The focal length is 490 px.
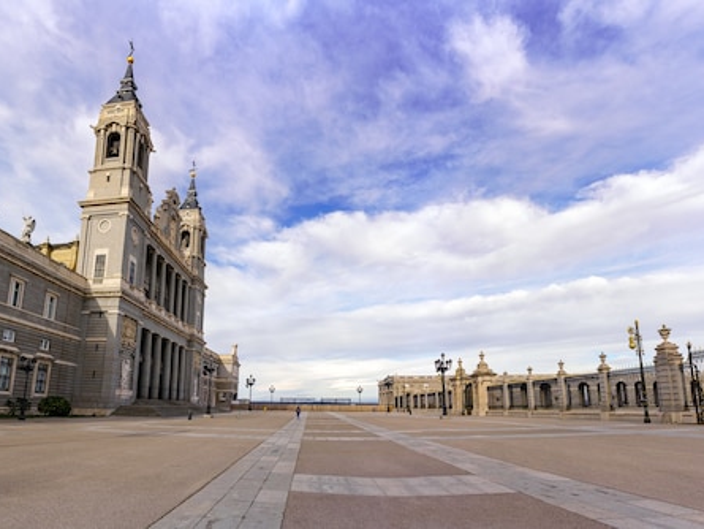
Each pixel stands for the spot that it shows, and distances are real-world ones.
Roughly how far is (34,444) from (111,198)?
33720mm

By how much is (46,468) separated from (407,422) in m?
30.3

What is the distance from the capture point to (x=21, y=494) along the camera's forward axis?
5.77 metres

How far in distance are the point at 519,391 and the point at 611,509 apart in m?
52.3

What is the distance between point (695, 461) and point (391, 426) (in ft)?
59.4

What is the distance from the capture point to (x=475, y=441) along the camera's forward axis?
17669 millimetres

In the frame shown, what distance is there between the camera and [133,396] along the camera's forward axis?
136 ft

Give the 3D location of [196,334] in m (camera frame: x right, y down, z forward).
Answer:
(-21.65, 9.79, 66.87)

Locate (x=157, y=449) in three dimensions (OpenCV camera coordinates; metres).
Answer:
(-5.08, 4.79, 12.41)

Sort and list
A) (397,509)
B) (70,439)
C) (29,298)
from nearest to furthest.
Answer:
1. (397,509)
2. (70,439)
3. (29,298)

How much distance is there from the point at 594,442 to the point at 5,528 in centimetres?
1745

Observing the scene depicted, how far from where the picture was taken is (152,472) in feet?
27.2

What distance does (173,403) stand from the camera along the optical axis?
5126cm

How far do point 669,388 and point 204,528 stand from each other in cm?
3481

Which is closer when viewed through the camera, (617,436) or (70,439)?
(70,439)

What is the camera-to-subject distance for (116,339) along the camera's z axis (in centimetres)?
3826

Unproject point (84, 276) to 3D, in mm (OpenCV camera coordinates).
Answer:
(-22710, 1011, 39865)

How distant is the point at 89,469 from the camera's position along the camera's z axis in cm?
818

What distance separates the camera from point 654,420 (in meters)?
34.1

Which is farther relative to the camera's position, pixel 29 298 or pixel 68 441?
pixel 29 298

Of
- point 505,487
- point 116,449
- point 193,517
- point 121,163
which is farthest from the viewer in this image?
point 121,163

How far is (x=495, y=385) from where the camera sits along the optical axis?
2129 inches

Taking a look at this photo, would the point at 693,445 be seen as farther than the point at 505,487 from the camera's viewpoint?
Yes
